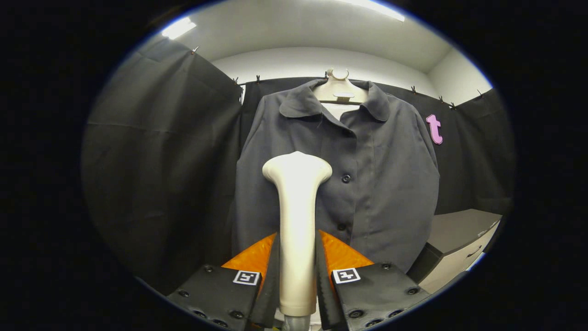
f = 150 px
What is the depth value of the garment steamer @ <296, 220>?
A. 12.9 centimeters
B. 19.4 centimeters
A
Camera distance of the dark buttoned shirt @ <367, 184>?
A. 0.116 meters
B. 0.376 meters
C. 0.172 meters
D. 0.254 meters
D
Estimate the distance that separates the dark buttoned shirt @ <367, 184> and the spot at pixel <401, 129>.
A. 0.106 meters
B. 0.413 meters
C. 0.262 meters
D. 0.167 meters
D
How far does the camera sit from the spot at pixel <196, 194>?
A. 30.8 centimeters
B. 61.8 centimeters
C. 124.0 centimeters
B
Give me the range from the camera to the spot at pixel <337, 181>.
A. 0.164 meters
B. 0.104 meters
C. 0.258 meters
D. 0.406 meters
C
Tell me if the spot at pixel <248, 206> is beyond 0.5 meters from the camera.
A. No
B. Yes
A
